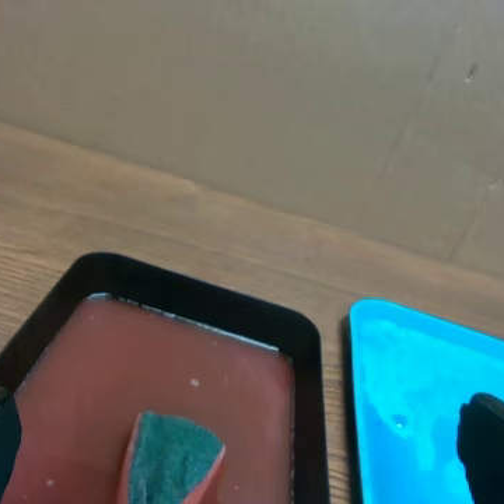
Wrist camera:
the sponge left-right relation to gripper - left
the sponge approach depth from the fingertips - 0.097 m
